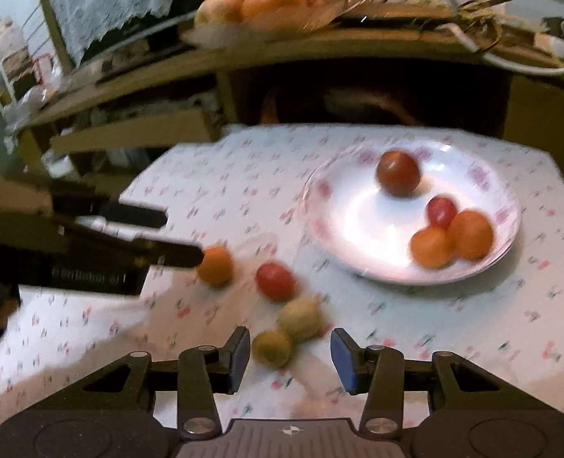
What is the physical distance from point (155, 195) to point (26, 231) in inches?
11.03

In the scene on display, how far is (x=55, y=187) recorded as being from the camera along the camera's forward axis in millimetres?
176

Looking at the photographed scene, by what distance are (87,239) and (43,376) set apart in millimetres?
199

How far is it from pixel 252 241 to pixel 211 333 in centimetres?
9.5

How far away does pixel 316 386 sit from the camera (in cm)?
17.1

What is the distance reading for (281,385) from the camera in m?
0.176

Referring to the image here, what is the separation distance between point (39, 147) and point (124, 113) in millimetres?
839

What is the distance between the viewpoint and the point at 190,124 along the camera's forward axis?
45.7cm

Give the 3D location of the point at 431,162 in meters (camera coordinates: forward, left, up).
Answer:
(0.282, -0.148, 0.069)

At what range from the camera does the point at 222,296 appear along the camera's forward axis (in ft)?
0.795

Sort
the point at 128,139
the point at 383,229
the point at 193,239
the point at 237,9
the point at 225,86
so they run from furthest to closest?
the point at 128,139 → the point at 225,86 → the point at 237,9 → the point at 193,239 → the point at 383,229

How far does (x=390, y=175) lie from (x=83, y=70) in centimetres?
119.9

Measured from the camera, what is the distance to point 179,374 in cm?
7.4

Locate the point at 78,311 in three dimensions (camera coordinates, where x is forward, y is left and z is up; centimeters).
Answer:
(25.9, 20.8, -7.9)

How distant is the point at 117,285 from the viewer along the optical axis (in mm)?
136

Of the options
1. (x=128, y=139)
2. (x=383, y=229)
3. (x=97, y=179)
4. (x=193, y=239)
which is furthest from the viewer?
(x=97, y=179)

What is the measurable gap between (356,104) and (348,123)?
3.9cm

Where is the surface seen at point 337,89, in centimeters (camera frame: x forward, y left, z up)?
(43.3, -8.1, 21.3)

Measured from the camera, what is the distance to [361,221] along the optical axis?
0.262 metres

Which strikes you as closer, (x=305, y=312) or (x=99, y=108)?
(x=305, y=312)

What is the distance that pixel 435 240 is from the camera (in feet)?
0.636

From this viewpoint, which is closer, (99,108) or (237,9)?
(237,9)

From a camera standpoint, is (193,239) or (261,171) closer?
(193,239)
